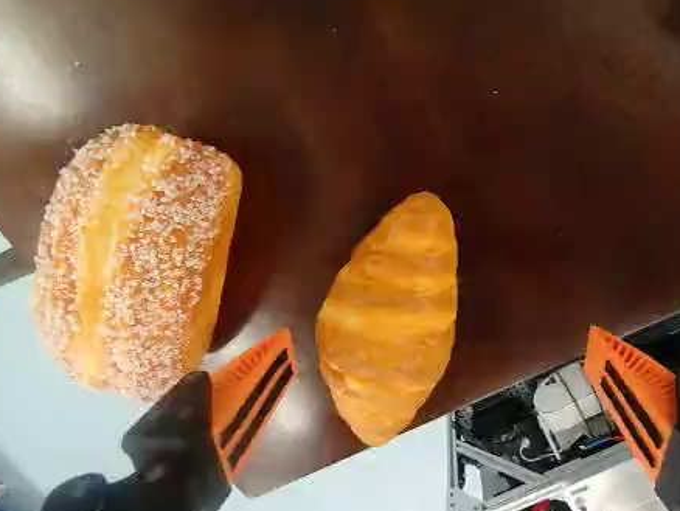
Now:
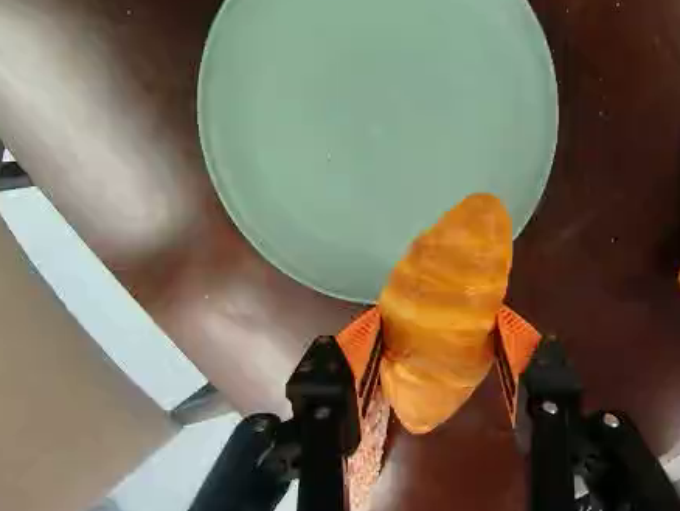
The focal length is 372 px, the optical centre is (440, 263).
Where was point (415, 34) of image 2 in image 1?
out of view
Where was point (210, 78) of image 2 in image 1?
out of view
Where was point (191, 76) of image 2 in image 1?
out of view
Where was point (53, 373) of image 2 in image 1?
out of view
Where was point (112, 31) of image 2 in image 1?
out of view
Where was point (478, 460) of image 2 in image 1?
hidden
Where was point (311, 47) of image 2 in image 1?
out of view
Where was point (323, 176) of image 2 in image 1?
out of view
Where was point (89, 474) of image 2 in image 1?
out of view
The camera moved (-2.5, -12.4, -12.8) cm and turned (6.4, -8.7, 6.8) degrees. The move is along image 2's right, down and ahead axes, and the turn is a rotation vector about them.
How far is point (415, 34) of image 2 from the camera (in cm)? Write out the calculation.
Match in image 1: out of view, so can't triangulate
Estimated depth ≈ 24.3 cm
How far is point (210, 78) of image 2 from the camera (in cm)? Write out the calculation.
Match in image 1: out of view, so can't triangulate
Estimated depth ≈ 25.9 cm
